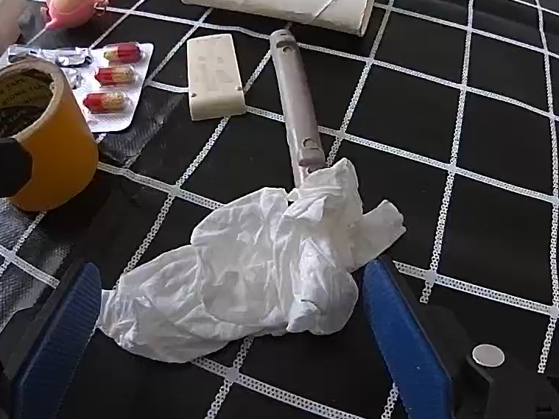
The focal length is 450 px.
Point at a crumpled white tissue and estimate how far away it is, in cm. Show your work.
Pixel: (256, 272)
Endpoints: (225, 204), (272, 335)
Size in the image = sqrt((272 - 225)^2 + (335 - 204)^2) = 139 px
True size ≈ 4.1 cm
Depth = focal length * true size / size in the image = 450 * 4.1 / 139 = 13.3 cm
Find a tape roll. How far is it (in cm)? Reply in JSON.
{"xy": [57, 154], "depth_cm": 15.3}
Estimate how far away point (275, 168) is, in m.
0.172
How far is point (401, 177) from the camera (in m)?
0.164
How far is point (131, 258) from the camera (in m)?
0.151
